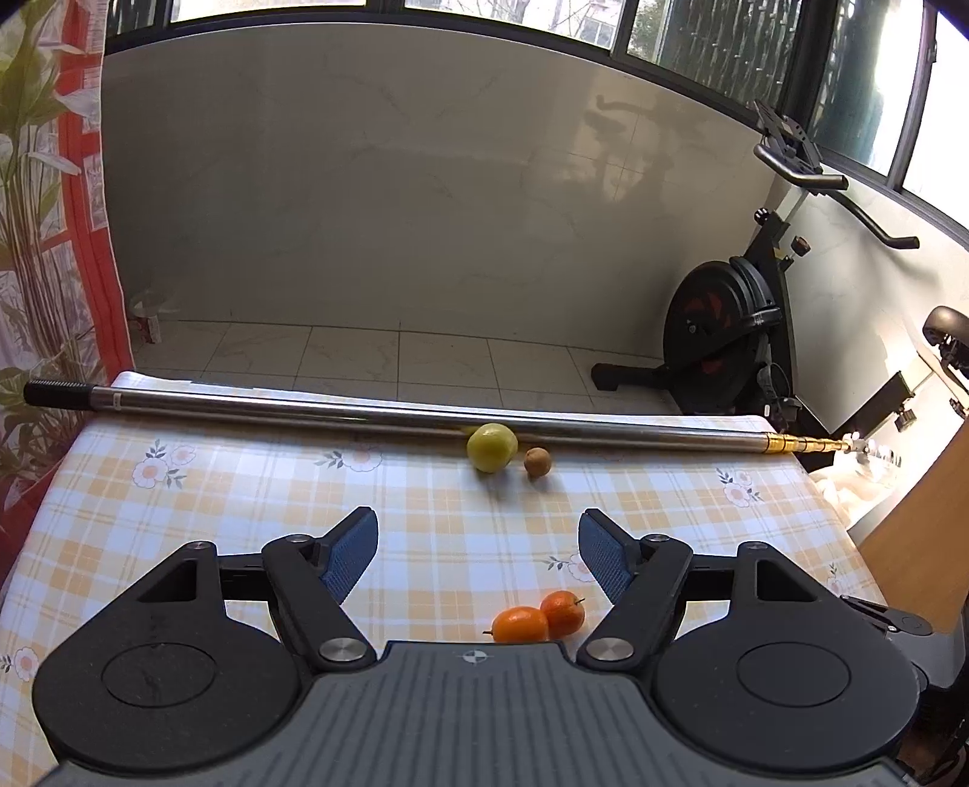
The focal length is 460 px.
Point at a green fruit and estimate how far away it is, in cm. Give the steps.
Pixel: (492, 447)
Opposite edges: (473, 465), (509, 429)
Apparent span = √((509 - 473)² + (465 - 429)²) = 51 px
True span ≈ 4.7 cm
Depth = focal length · true span / apparent span = 460 · 4.7 / 51 = 42.4 cm
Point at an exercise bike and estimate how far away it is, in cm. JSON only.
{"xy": [728, 332], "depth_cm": 111.3}
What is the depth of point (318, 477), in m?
0.390
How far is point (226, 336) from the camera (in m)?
1.318
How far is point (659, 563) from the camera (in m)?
0.088
